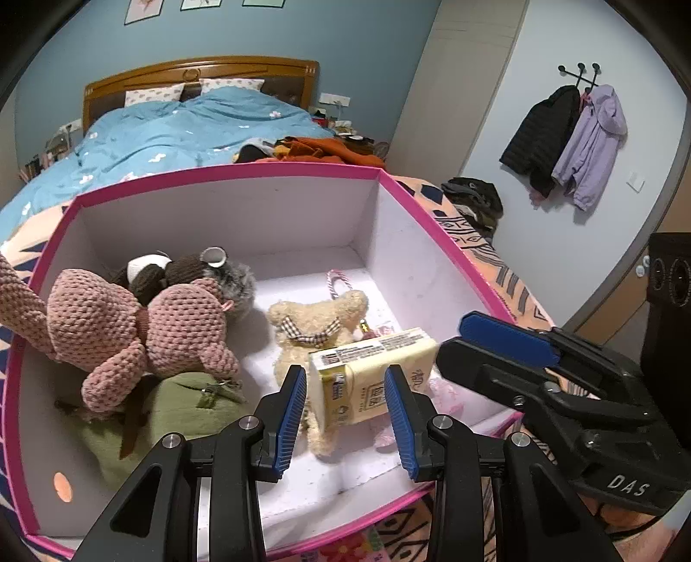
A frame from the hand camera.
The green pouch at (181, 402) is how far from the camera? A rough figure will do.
About 11 cm

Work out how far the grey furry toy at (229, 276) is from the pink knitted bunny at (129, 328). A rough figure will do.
About 8 cm

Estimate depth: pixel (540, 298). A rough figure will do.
About 119 cm

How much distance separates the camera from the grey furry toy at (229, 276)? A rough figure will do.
About 17 cm

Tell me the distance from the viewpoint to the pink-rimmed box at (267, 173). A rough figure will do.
About 20 cm

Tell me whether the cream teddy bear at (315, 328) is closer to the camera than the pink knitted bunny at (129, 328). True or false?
False

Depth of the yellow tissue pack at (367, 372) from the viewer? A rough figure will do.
About 13 cm

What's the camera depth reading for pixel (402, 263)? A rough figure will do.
About 24 cm

